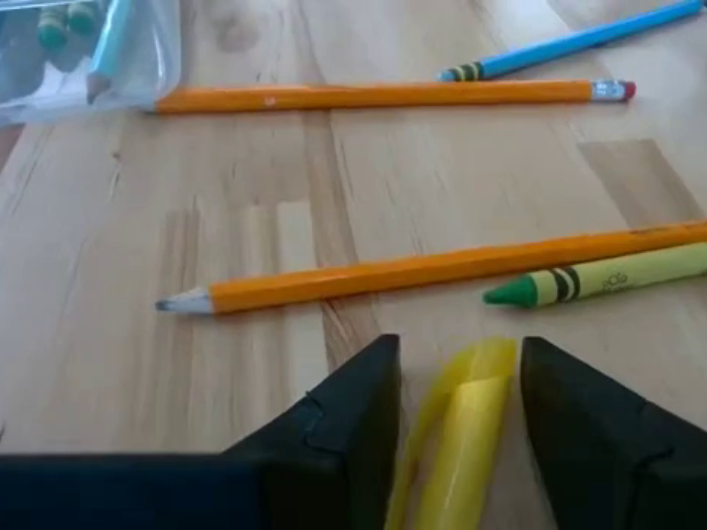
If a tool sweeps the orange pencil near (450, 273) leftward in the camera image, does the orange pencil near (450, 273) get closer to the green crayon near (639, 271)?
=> no
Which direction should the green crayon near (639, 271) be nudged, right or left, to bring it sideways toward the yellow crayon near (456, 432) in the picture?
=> left
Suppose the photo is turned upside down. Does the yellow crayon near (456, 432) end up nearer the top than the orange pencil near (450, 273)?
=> yes
